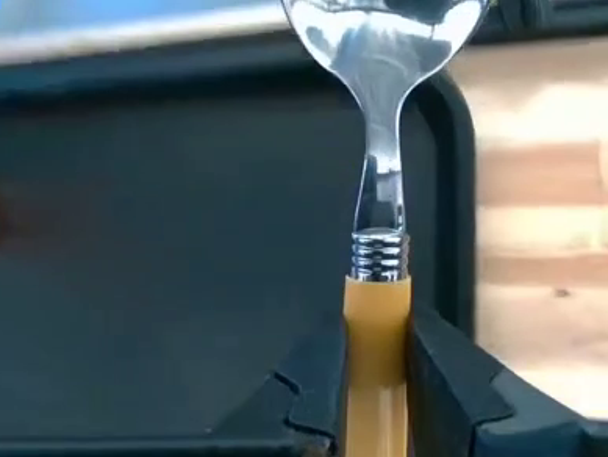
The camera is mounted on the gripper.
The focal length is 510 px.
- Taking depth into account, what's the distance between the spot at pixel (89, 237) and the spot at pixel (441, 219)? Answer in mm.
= 243
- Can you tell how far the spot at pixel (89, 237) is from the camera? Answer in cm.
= 36.4
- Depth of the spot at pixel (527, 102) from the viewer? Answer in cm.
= 28.9
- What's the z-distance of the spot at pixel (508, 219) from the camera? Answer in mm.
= 280
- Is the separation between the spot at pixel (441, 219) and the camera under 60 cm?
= Yes
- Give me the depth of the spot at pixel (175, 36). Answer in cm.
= 35.9
